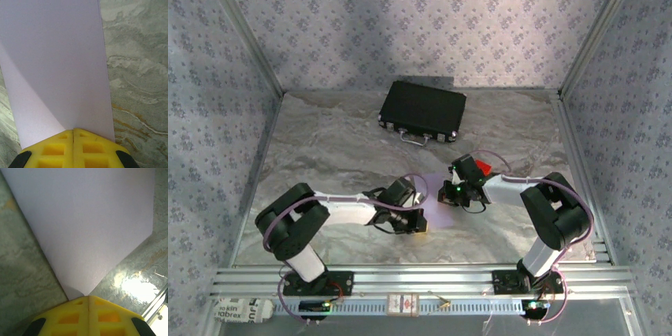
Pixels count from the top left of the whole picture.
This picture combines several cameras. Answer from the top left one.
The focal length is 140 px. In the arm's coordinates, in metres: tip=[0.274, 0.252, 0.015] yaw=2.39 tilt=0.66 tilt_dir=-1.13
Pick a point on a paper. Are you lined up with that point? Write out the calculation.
Paper: at (54, 70)
Going straight down, the gripper lands at: (75, 134)
Gap right in the image ≈ -0.014 m
Gap up in the image ≈ 0.044 m
Image right, in the arm's axes = (cos(yaw), sin(yaw)) = (cos(2.39), sin(2.39)) = (-0.731, 0.683)
Image up, in the arm's axes = (-sin(yaw), cos(yaw)) = (-0.683, -0.731)
Move = gap right · image right + gap up · image up = -0.014 · (-0.731, 0.683) + 0.044 · (-0.683, -0.731) = (-0.020, -0.042) m
New position = tip + move = (0.274, 0.252) + (-0.020, -0.042) = (0.254, 0.210) m
Length of the move = √((-0.020)² + (-0.042)²) = 0.047 m
Lined up (within 0.02 m)? 0.047 ≥ 0.02, so no
